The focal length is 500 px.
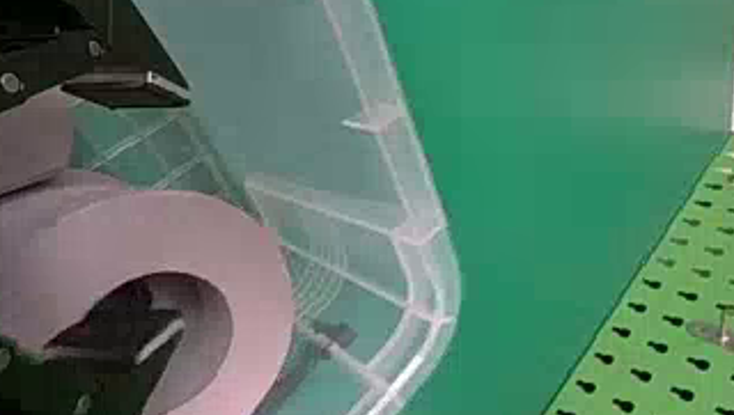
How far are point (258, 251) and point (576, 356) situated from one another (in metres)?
0.59

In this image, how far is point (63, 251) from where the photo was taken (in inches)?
5.15

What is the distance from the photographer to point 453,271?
190 millimetres

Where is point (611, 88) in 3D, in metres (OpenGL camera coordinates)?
(0.277, 0.135, -0.543)

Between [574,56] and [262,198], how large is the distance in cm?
37.1

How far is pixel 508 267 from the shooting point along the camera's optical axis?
1.599ft

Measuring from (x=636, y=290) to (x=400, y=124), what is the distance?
69.0cm

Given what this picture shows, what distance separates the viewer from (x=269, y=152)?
0.717ft

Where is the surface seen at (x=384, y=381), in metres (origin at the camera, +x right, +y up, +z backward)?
(0.007, -0.067, -0.189)

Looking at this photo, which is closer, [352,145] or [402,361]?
[352,145]

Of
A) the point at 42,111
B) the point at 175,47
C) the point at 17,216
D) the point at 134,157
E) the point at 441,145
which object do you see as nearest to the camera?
the point at 17,216

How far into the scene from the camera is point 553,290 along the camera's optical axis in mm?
560

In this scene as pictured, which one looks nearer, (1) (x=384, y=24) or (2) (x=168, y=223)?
(2) (x=168, y=223)

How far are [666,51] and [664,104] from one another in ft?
0.24

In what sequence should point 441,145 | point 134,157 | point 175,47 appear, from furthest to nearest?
point 441,145 → point 134,157 → point 175,47

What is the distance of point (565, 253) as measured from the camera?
560 millimetres

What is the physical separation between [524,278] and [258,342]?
1.245 feet

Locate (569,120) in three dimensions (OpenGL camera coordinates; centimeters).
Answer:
(21.2, 9.1, -50.4)

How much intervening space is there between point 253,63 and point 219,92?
42mm

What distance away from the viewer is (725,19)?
726mm

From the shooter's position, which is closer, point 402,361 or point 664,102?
point 402,361

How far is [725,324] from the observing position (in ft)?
2.01

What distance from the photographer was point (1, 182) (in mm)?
166
